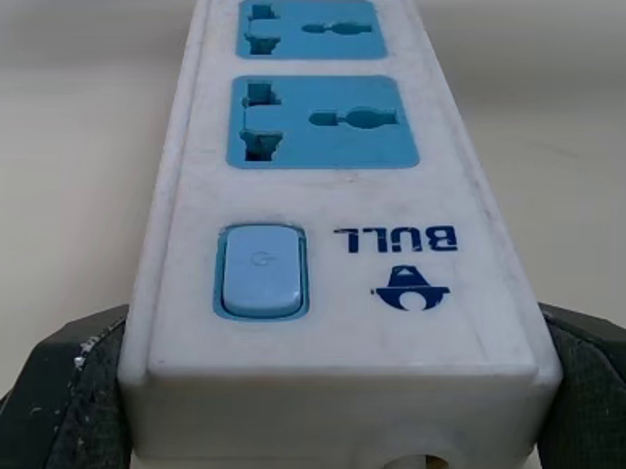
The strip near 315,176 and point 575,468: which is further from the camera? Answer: The strip near 315,176
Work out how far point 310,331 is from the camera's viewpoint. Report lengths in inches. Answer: About 3.2 inches
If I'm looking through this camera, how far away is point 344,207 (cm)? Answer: About 9.9 centimeters
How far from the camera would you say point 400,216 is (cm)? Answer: About 9.8 centimeters
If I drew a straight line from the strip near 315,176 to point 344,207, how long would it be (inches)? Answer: About 0.4 inches
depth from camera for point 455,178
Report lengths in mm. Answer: About 106 millimeters
